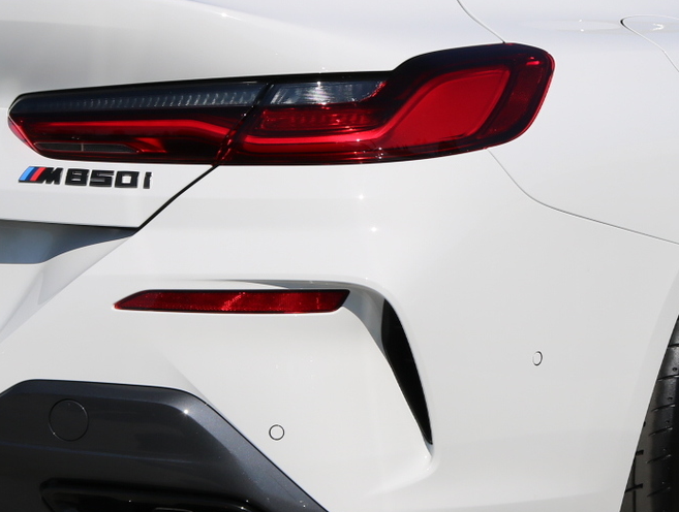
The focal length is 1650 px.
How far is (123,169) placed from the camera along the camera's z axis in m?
2.25

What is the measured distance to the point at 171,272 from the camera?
2212 millimetres

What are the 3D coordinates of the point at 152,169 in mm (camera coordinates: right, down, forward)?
(-255, -118, 2240)

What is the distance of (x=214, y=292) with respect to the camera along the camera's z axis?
220 cm

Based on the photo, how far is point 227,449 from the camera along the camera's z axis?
222 cm

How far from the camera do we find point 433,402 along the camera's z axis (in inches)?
90.1

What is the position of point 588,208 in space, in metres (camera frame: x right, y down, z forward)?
(0.37, -0.07, 2.44)

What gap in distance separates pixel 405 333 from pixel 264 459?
0.84ft

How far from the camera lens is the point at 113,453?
7.41 ft

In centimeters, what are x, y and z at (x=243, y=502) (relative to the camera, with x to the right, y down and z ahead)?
(-13, 33, 224)

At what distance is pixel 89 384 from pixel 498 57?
2.44ft

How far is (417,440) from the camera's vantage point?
230cm

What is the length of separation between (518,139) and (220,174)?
44 cm

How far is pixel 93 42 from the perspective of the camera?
89.5 inches

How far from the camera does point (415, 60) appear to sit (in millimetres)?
2275

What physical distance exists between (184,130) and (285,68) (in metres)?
0.16
